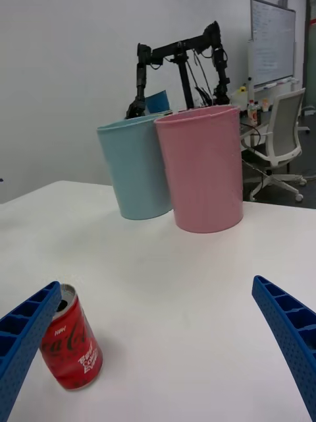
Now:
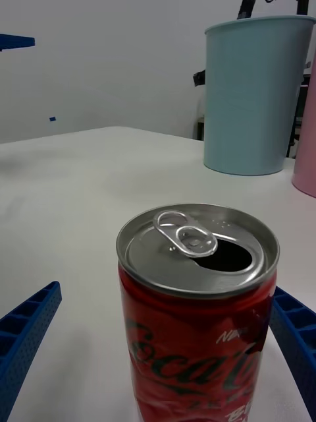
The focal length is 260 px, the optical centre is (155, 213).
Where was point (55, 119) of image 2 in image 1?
[3, 179]
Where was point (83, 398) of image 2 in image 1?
[34, 379]
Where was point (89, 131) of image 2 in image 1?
[35, 192]
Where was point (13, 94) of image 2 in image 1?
out of view
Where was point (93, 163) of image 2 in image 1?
[38, 228]
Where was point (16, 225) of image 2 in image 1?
out of view
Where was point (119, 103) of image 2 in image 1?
[60, 151]
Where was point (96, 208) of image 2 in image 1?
[40, 270]
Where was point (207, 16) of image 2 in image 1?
[124, 63]
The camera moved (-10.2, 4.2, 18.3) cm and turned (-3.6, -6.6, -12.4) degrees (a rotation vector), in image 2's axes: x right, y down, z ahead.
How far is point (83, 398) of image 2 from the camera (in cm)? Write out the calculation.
In image 1: (34, 379)
Lens distortion: too large to triangulate
Depth by eye ~ 13.7 cm
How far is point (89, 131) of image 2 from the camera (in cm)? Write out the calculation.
In image 1: (35, 192)
Lens distortion: small
With the camera's turn undone = (35, 192) rotated by (3.6, 6.6, 12.4) degrees = (77, 155)
Shift in y = 155 - 131 = 24 px
Pixels from centre = 155 - 213 = -58 px
Depth = (focal length * move down - pixels from centre * move ahead) / shift = (260 * 4.2 - (-58) * 18.3) / 24 = (1092 - (-1061.4)) / 24 = 2153.4 / 24 = 89.7 cm
